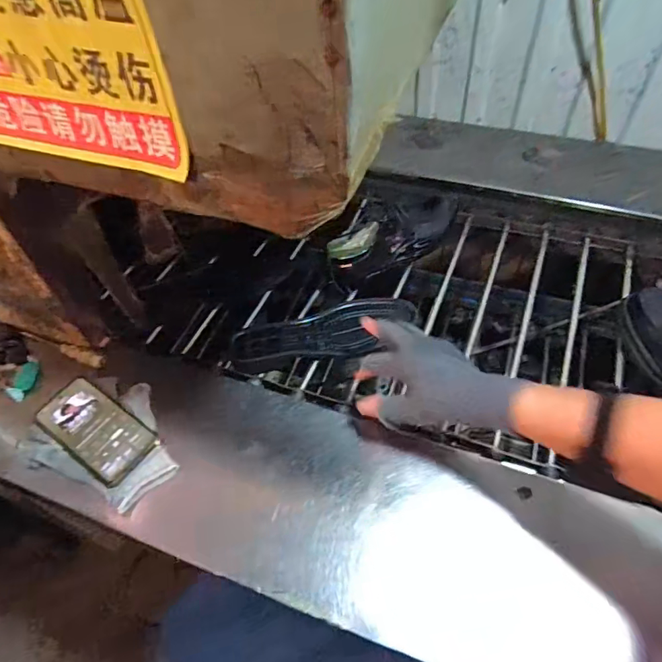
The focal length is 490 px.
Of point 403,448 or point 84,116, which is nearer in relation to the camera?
point 84,116

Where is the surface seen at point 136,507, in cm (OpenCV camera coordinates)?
(-21.5, 19.5, 54.7)

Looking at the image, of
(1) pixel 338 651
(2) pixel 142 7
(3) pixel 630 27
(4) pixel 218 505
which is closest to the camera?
(2) pixel 142 7

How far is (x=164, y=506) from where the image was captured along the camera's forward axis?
0.549m

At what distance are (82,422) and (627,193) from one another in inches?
34.75

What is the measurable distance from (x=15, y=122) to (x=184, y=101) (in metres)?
0.170

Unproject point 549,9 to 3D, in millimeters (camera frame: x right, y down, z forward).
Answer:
(359, -528, 810)

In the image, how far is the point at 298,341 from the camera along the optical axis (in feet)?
2.346

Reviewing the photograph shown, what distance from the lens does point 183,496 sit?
558 mm

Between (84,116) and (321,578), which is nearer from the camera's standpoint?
(84,116)

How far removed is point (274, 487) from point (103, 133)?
40.0 centimetres

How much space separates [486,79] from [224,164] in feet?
2.554

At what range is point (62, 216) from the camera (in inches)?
22.51

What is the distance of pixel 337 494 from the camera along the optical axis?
1.819 feet

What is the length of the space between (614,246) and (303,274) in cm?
50.9

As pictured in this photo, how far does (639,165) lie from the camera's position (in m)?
0.808

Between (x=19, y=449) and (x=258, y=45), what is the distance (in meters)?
0.563

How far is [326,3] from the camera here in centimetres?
23.8

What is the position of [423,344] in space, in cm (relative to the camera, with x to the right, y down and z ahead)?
(10.4, 1.5, 55.9)

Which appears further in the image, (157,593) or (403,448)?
(403,448)

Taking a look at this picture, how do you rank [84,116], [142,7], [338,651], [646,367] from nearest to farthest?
[142,7], [84,116], [338,651], [646,367]

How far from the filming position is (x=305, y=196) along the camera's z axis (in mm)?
327

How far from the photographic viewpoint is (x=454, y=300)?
1006 mm
